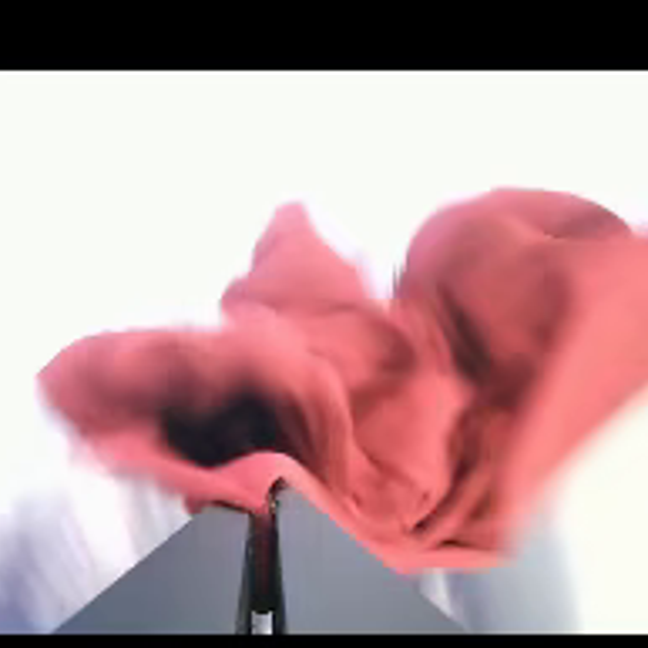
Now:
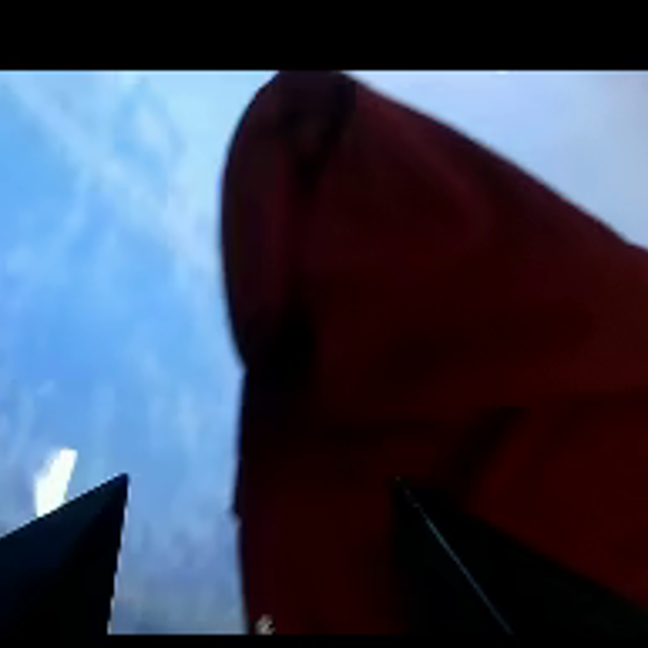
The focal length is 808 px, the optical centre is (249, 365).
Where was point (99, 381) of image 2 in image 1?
out of view
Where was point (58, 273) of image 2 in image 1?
out of view
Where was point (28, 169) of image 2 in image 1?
out of view
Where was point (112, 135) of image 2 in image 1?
out of view
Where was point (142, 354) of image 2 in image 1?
out of view
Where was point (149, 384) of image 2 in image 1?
out of view
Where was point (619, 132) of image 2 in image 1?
out of view
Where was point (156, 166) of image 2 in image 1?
out of view
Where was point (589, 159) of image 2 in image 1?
out of view
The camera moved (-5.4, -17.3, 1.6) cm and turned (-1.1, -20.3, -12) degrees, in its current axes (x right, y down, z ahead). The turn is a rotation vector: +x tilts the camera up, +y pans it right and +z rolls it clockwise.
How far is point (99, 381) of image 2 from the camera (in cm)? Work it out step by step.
In image 1: out of view, so can't triangulate
Depth ≈ 29.3 cm
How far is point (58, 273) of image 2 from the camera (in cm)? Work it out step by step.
In image 1: out of view, so can't triangulate
Depth ≈ 28.6 cm
